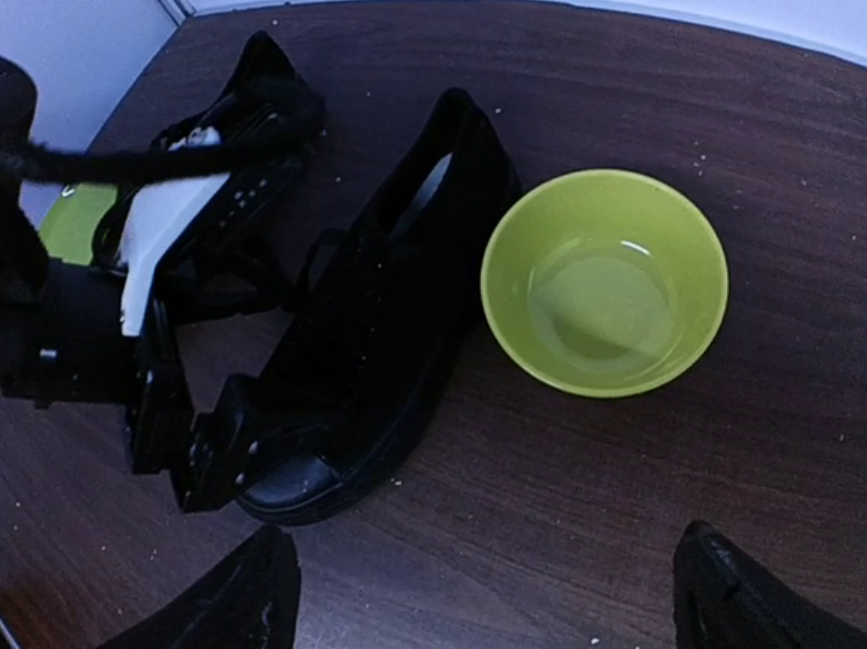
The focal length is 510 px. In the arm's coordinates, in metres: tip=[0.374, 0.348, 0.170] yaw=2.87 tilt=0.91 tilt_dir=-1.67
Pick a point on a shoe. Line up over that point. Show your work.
Shoe: pixel (368, 347)
Spot straight below the gripper: (552, 537)
Error right in the image ≈ -0.079 m
Error up in the image ≈ 0.091 m
Image right, in the arm's axes = (cos(yaw), sin(yaw)) = (cos(2.87), sin(2.87)) = (-0.963, 0.268)
Image up, in the arm's axes = (-sin(yaw), cos(yaw)) = (-0.268, -0.963)
Move = error right * image right + error up * image up = -0.079 * (-0.963, 0.268) + 0.091 * (-0.268, -0.963) = (0.052, -0.109) m
Target = tip + move = (0.374, 0.348) + (0.052, -0.109) = (0.426, 0.239) m
Distance to move = sqrt(0.052^2 + (-0.109)^2) = 0.121 m
Already lined up (within 0.02 m)? 0.121 >= 0.02, so no
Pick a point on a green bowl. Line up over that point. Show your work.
Green bowl: pixel (606, 269)
Spot straight below the gripper: (552, 537)
Error right in the image ≈ 0.039 m
Error up in the image ≈ 0.133 m
Image right, in the arm's axes = (cos(yaw), sin(yaw)) = (cos(2.87), sin(2.87)) = (-0.963, 0.268)
Image up, in the arm's axes = (-sin(yaw), cos(yaw)) = (-0.268, -0.963)
Move = error right * image right + error up * image up = 0.039 * (-0.963, 0.268) + 0.133 * (-0.268, -0.963) = (-0.073, -0.118) m
Target = tip + move = (0.374, 0.348) + (-0.073, -0.118) = (0.301, 0.230) m
Distance to move = sqrt((-0.073)^2 + (-0.118)^2) = 0.139 m
Already lined up (within 0.02 m)? 0.139 >= 0.02, so no
